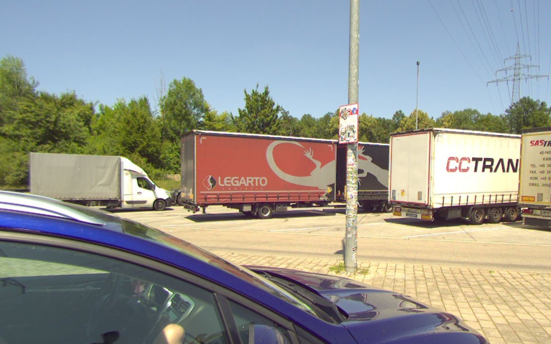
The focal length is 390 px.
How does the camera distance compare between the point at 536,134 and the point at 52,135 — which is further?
the point at 52,135

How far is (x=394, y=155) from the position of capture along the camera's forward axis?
1729cm

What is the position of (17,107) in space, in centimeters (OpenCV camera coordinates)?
(-2481, -588, 3950)

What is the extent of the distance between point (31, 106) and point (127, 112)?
8.09 metres

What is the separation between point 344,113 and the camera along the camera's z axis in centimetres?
651

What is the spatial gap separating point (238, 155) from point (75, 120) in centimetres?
3022

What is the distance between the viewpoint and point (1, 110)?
46118mm

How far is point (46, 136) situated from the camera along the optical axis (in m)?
38.1

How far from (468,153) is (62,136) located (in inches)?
1455

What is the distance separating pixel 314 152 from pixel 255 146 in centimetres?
339

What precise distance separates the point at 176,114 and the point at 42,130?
12177mm

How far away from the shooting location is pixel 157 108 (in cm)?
4982

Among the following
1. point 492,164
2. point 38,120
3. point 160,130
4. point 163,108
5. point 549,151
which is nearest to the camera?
point 549,151

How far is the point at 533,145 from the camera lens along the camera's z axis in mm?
15195

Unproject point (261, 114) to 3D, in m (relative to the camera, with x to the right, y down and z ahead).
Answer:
(-1.52, -6.17, 43.94)

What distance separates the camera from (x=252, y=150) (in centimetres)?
1876

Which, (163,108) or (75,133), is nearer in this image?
(75,133)

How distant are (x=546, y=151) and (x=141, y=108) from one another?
34.3 metres

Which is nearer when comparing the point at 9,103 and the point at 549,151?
the point at 549,151

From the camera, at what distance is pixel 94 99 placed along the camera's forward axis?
4822cm

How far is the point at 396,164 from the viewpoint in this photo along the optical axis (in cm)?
1714

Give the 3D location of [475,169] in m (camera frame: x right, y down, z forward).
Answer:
(8.96, -0.12, 16.73)

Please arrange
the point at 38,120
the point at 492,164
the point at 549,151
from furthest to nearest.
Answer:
1. the point at 38,120
2. the point at 492,164
3. the point at 549,151
